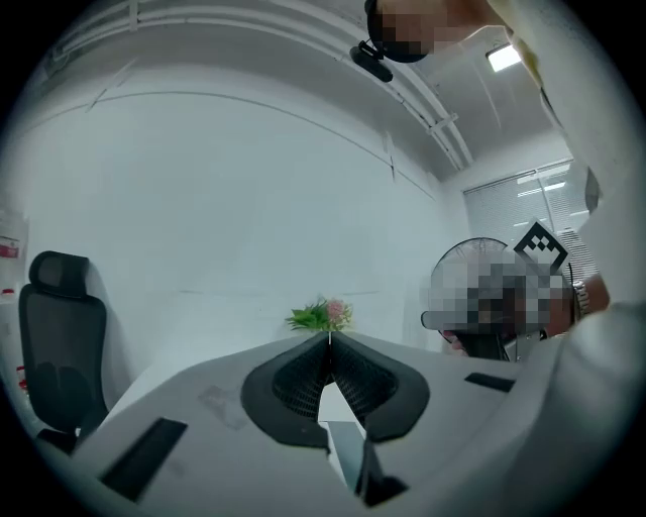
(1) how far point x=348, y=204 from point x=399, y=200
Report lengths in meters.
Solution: It comes to 0.578 m.
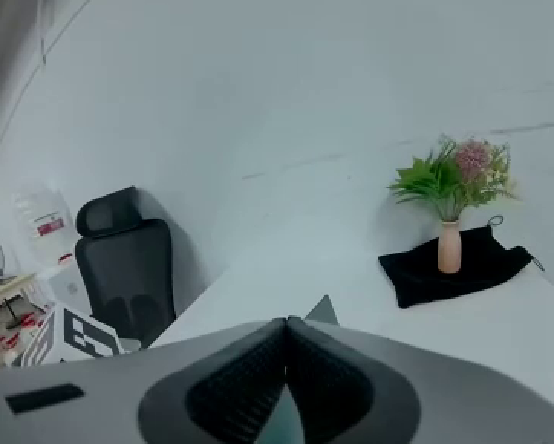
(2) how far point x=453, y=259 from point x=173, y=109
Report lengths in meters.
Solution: It comes to 0.916 m.
